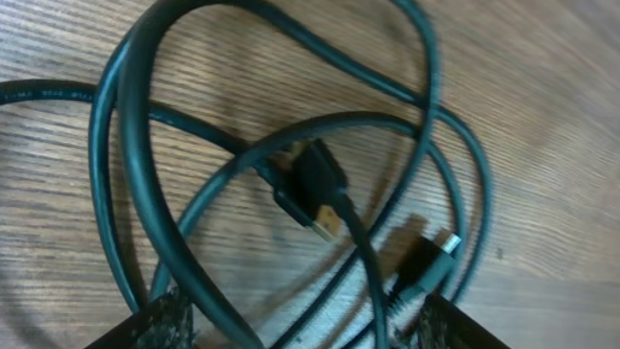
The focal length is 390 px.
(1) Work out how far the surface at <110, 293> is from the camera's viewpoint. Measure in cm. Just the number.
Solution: 13.7
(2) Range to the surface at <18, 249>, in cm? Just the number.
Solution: 12.0
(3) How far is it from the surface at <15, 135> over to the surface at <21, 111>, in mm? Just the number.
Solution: 7
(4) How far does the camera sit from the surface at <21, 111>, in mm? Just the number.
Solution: 110
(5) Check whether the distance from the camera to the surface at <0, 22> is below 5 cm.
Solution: No
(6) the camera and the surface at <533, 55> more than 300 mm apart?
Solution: No
